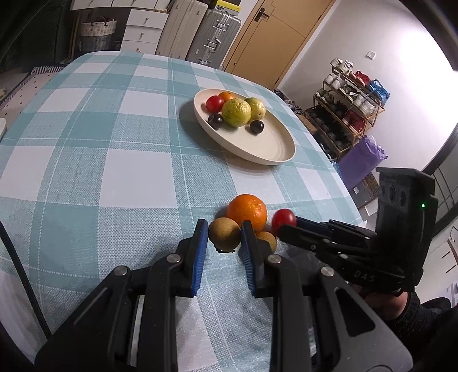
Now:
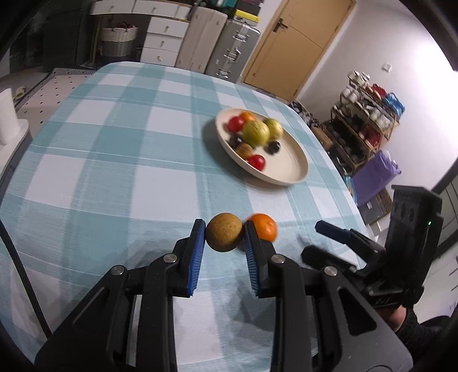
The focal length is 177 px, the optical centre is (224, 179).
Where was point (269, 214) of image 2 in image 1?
[256, 194]
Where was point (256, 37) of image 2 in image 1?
[236, 26]
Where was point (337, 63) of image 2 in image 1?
[319, 51]
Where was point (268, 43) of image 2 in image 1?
[250, 32]
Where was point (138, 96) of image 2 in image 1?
[113, 82]
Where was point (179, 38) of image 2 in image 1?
[158, 30]
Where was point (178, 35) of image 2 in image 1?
[157, 26]
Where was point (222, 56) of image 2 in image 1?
[202, 46]
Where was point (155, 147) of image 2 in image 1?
[128, 129]
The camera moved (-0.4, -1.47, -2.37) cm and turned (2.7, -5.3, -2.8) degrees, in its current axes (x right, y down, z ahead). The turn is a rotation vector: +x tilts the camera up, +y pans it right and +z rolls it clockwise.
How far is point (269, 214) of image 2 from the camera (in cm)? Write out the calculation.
Same point in image 1: (256, 194)
Lens distortion: small
Without the rotation = (256, 194) rotated by (-2.7, 5.3, 2.8) degrees = (272, 205)
Disparity in y = 205 - 214 = -9 px, too small to triangulate
Depth ≈ 24.0 cm
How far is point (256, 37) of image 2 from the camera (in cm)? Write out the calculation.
Same point in image 1: (236, 26)
Lens distortion: too large to triangulate
Depth ≈ 120.8 cm
